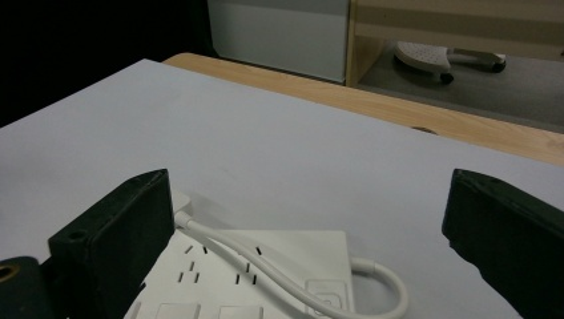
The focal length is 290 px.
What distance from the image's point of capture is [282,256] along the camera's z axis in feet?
0.726

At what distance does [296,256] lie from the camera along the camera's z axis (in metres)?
0.221

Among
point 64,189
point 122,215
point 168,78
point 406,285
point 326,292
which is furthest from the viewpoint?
point 168,78

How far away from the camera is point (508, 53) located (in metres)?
1.127

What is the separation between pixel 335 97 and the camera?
461 mm

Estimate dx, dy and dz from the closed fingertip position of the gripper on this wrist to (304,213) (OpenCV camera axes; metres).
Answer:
(0.013, 0.043, 0.167)

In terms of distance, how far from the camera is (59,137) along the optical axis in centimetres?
40.8

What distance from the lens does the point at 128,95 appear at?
0.486 meters

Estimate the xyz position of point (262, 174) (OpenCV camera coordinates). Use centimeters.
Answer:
(-2.0, 1.6, 32.2)

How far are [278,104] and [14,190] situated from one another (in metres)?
0.341

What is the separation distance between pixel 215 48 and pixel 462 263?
1837mm

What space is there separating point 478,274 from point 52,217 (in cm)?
40.2

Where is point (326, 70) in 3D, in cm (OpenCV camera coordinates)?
(24.2, -48.0, 152.9)

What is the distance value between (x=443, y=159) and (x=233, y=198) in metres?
0.233

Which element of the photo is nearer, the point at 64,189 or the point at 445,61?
the point at 64,189

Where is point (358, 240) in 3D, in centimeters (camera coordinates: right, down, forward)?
(6.8, 7.1, 25.3)

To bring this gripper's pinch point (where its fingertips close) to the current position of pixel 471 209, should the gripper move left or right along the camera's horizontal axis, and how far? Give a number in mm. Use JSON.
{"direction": "right", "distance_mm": 44}

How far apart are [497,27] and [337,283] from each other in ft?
4.365

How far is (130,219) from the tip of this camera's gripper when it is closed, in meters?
0.062

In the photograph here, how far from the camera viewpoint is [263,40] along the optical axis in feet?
5.250

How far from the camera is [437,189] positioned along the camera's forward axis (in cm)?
28.9

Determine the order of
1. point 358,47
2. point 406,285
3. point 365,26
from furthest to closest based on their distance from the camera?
point 358,47 > point 365,26 > point 406,285

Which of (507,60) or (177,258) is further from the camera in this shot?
(507,60)

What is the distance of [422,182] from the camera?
29.6cm

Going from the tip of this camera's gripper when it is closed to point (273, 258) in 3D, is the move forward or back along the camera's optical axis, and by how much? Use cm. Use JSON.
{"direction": "forward", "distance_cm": 10.8}

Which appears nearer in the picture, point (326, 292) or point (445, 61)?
point (326, 292)

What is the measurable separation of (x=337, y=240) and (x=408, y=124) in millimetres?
243
